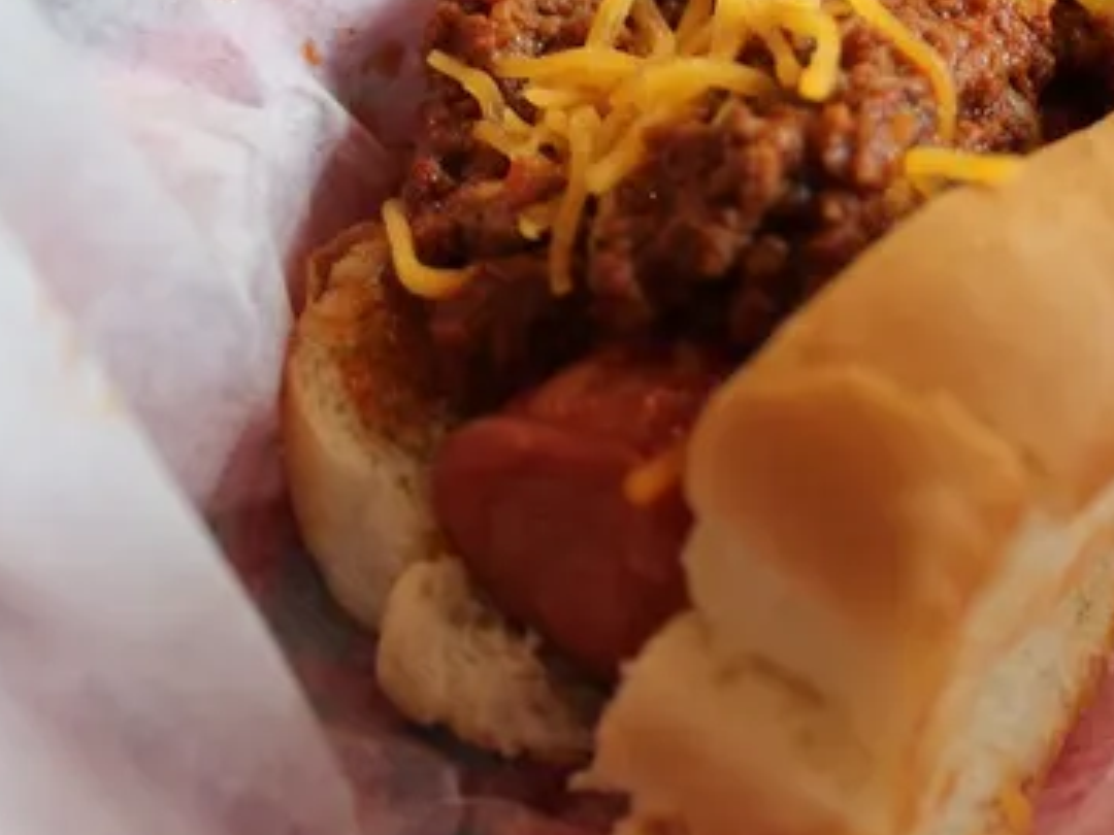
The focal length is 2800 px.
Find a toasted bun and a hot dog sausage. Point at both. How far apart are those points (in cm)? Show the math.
Toasted bun: pixel (391, 518), depth ≈ 24.0 cm
Hot dog sausage: pixel (580, 502), depth ≈ 22.3 cm
Offset across the image ≈ 1.9 cm
Depth offset = 24.0 - 22.3 = 1.7 cm
Distance = sqrt(offset across the image^2 + depth offset^2) = sqrt(1.9^2 + 1.7^2) = 2.5 cm
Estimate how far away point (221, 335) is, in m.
0.235
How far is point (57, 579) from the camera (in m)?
0.206
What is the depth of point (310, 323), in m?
0.247
